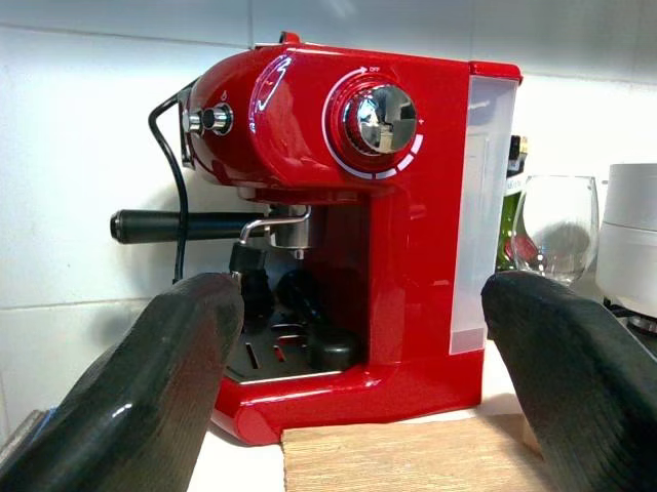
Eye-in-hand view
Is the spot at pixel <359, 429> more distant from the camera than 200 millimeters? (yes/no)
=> Yes.
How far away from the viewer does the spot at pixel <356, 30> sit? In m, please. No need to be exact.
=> 0.48 meters.
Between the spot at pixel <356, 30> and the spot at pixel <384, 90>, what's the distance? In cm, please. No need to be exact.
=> 27 centimeters.
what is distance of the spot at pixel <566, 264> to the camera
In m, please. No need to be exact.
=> 0.41 meters.
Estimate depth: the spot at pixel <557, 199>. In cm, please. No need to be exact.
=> 42 centimeters.
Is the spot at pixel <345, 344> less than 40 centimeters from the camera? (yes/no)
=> Yes.
